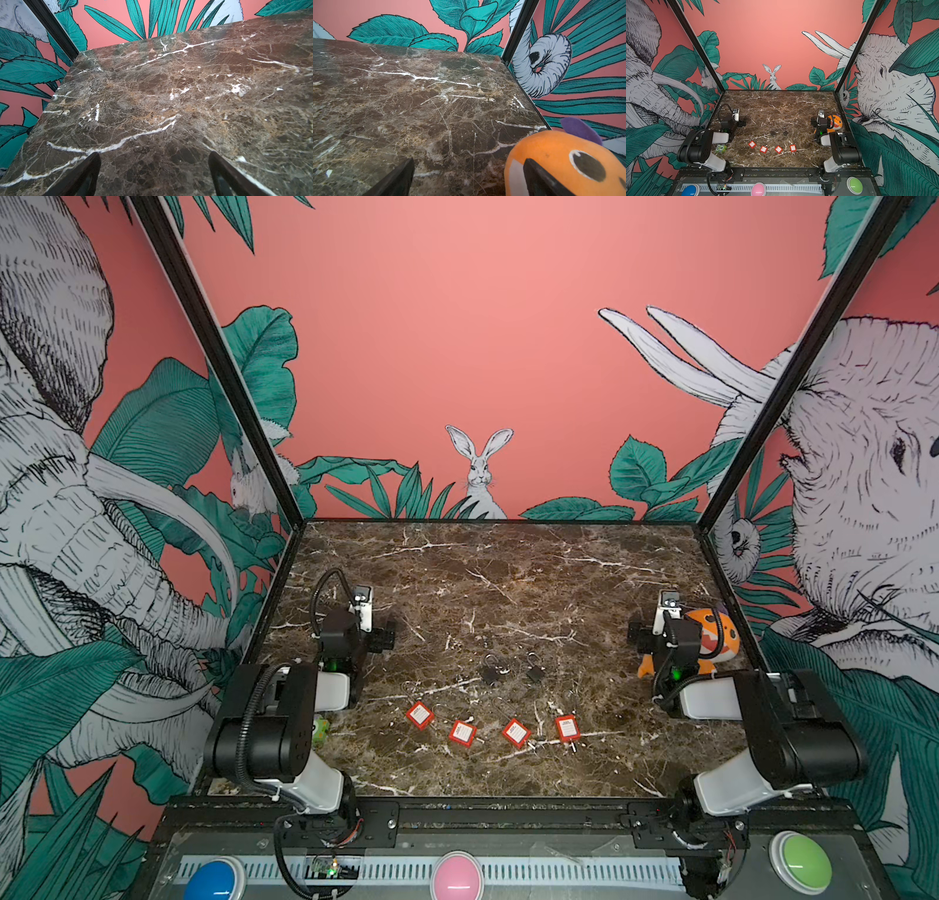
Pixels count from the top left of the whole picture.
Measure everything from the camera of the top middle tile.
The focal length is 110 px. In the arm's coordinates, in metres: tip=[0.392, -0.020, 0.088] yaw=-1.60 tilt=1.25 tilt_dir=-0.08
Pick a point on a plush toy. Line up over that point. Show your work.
Plush toy: at (558, 156)
Spot straight below the gripper: (458, 184)
Error right in the image ≈ 0.085 m
Error up in the image ≈ 0.007 m
Image right, in the arm's axes = (cos(yaw), sin(yaw)) = (cos(-1.60), sin(-1.60)) = (-0.029, -1.000)
Image up, in the arm's axes = (-sin(yaw), cos(yaw)) = (1.000, -0.029)
Move = error right × image right + error up × image up = 0.085 × (-0.029, -1.000) + 0.007 × (1.000, -0.029) = (0.005, -0.085) m
Goal = tip + move = (0.392, -0.020) + (0.005, -0.085) = (0.397, -0.105) m
Length of the move = √(0.005² + (-0.085)²) = 0.085 m
Lined up before moving (within 0.02 m)? 0.085 ≥ 0.02, so no
